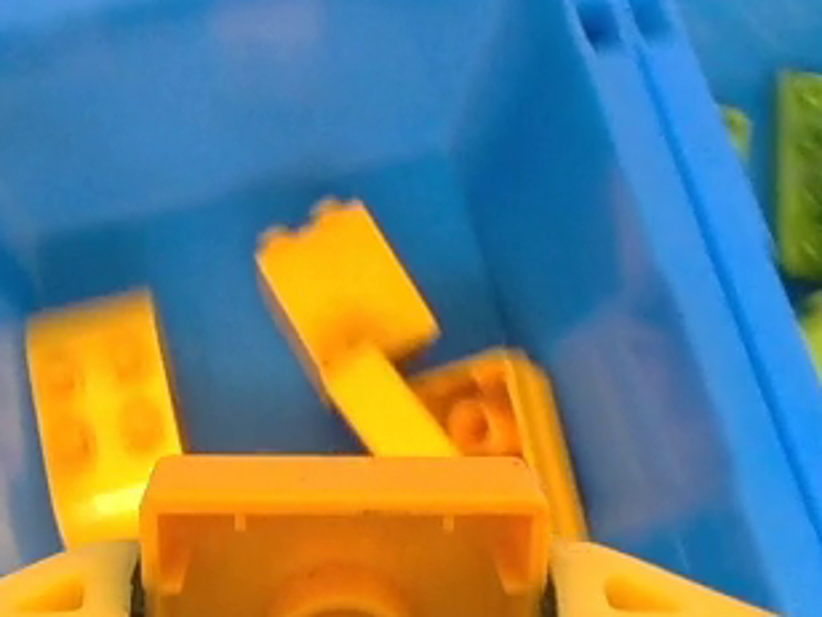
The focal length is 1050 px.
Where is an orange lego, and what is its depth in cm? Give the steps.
Location: (94, 356)
Opposite edges: (41, 433), (172, 407)
Apparent size = sqrt((172 - 41)^2 + (433 - 407)^2) = 134 px
True size: about 3.1 cm
Distance = focal length * true size / apparent size = 1050 * 3.1 / 134 = 24.3 cm
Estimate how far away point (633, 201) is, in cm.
19.6
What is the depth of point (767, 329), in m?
0.188
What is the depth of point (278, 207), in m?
0.304
